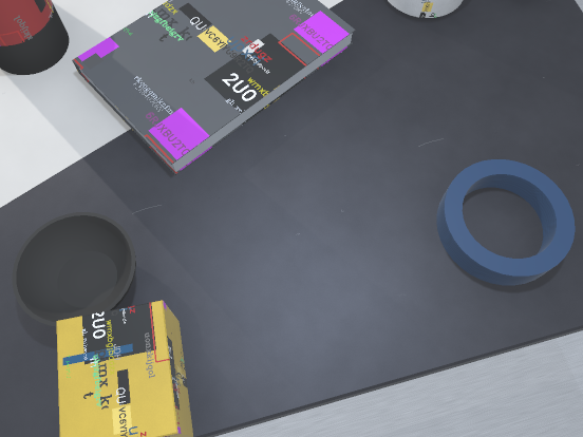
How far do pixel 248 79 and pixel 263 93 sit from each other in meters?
0.021

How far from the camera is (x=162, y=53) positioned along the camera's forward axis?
499 mm

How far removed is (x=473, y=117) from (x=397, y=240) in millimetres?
150

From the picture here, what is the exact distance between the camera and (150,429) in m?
0.321

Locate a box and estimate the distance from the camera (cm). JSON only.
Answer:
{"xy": [120, 381], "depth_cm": 33.2}

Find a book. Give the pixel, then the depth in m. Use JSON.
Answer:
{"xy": [213, 57], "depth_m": 0.497}

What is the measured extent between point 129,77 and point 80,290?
202 millimetres

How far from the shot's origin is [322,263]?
17.09 inches

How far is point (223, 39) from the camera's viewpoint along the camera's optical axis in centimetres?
50.7

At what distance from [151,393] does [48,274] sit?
0.500 feet

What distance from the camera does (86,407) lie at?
325 millimetres

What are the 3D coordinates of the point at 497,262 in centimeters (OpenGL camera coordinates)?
(16.1, -3.4, -41.1)

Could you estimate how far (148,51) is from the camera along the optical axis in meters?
0.499

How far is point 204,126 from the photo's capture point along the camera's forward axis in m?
0.465

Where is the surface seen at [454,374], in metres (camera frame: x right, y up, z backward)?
(0.324, -0.310, -1.046)

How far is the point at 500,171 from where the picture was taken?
0.445m
